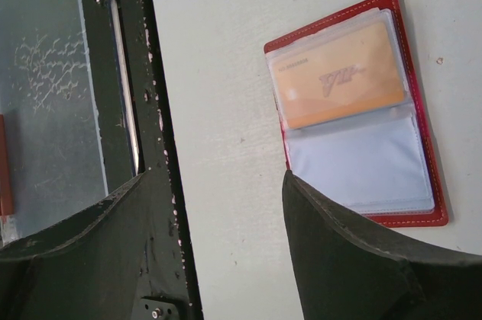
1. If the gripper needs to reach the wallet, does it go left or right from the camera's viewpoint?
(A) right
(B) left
A
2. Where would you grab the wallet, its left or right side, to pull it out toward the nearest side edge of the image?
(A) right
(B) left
A
